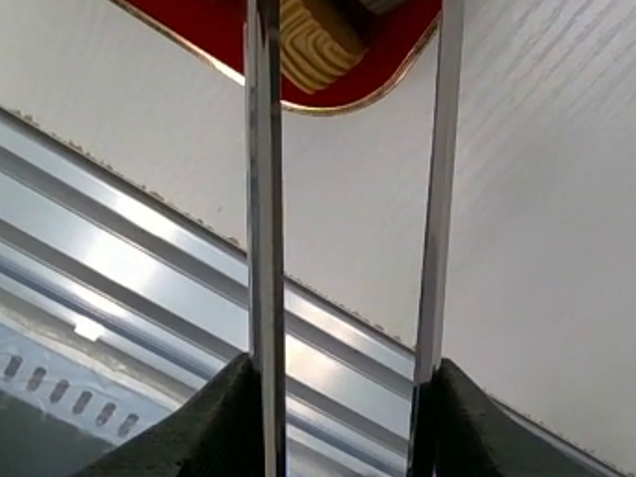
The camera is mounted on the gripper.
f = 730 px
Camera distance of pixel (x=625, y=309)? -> 26.5 centimeters
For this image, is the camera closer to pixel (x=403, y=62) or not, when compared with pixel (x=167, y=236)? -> yes
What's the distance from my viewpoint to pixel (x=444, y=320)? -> 27.9 centimeters
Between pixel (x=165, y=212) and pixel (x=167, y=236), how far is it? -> 1.1 centimeters
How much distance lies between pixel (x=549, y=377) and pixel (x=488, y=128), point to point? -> 11.3 centimeters
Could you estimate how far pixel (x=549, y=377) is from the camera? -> 28.8 centimeters
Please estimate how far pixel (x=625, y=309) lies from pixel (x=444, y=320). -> 6.8 centimeters
